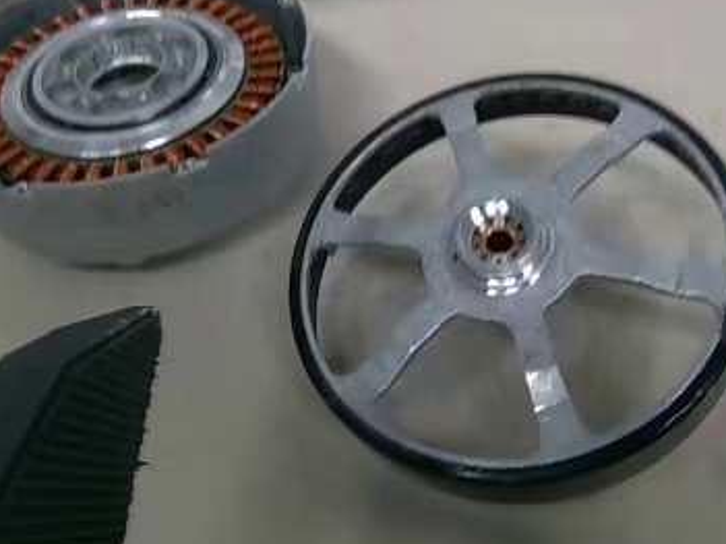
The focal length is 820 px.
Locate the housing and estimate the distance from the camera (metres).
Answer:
(121, 125), 0.184 metres

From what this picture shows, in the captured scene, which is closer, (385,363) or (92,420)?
(92,420)

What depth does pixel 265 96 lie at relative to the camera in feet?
0.627

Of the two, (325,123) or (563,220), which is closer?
(563,220)

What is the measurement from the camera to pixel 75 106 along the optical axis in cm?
18.9

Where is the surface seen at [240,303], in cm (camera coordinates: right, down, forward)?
(-2.6, 0.7, 17.9)

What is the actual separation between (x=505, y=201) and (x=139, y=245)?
80 mm

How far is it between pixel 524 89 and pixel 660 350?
0.059 m

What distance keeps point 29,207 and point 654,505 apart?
0.133 meters

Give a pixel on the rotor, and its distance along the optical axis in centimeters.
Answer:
[522, 278], 14.4 centimeters

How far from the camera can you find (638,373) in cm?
16.2

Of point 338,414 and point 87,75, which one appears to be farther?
point 87,75

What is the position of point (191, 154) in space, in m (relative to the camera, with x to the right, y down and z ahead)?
(-0.039, -0.026, 0.184)

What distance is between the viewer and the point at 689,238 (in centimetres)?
18.1

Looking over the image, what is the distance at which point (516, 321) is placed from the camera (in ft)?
0.466

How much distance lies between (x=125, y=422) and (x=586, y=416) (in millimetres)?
97

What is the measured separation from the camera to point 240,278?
0.183m

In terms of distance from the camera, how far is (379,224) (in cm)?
16.0

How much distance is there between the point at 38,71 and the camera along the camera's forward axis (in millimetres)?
198
